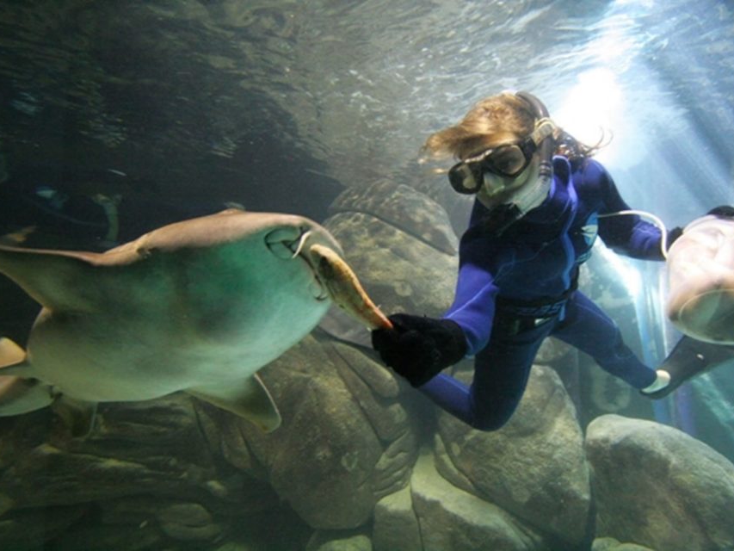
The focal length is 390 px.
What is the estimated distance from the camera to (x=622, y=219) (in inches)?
155

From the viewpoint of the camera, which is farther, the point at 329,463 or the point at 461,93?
the point at 461,93

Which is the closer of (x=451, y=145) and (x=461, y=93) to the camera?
(x=451, y=145)

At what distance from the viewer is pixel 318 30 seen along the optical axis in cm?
843

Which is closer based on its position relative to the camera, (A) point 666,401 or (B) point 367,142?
(A) point 666,401

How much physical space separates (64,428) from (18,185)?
28.8 ft

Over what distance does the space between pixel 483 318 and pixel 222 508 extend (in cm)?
687

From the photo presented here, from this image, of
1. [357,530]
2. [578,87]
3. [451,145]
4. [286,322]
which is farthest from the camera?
[578,87]

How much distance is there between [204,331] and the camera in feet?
6.29

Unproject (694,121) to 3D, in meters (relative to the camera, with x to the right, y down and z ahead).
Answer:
(16.73, -7.83, 19.35)

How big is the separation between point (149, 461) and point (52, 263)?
5193mm

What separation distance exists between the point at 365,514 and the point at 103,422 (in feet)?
14.5

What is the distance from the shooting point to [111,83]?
9118 mm

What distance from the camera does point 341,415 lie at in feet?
21.0

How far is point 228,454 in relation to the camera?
6.48 metres

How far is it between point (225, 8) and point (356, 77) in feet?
11.7

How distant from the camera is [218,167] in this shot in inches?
507

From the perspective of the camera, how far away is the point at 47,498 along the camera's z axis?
560 centimetres

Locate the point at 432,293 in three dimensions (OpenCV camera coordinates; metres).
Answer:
(1.32, 0.35, 7.74)

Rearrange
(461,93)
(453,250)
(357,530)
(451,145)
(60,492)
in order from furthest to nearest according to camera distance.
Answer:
(461,93) → (453,250) → (357,530) → (60,492) → (451,145)

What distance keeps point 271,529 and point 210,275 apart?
7.56m

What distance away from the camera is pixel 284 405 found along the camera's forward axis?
624 cm

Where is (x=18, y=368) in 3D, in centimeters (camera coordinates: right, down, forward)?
(-274, 73, 311)
